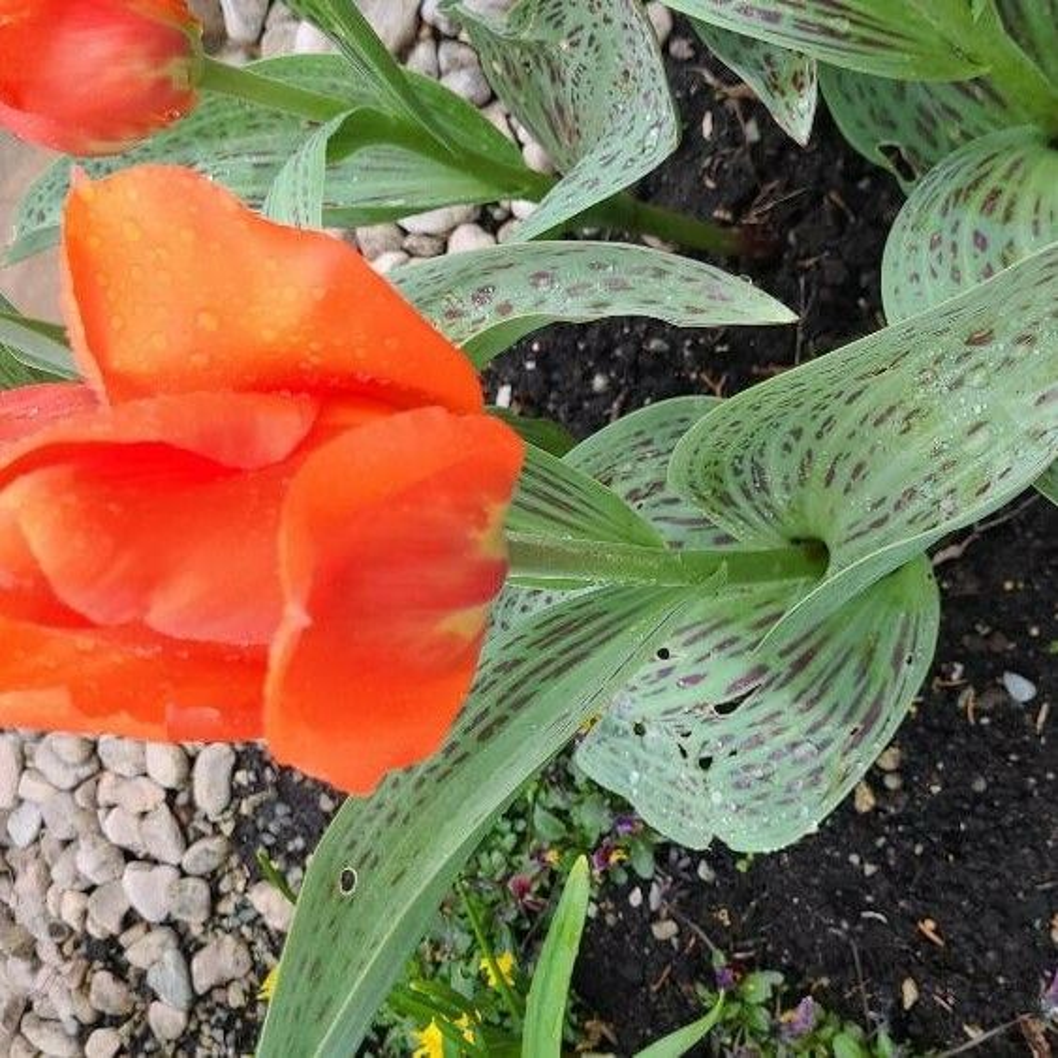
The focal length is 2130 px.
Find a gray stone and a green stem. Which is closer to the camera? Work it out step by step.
Gray stone: pixel (438, 220), depth ≈ 71.2 cm
Green stem: pixel (478, 162), depth ≈ 52.7 cm
Depths: 52.7 < 71.2
Answer: green stem
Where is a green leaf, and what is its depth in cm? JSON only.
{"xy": [275, 141], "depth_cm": 54.5}
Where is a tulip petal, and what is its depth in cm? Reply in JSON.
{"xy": [237, 301], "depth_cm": 31.3}
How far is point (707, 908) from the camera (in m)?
0.62
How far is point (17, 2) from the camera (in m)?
0.40
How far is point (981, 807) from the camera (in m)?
0.56
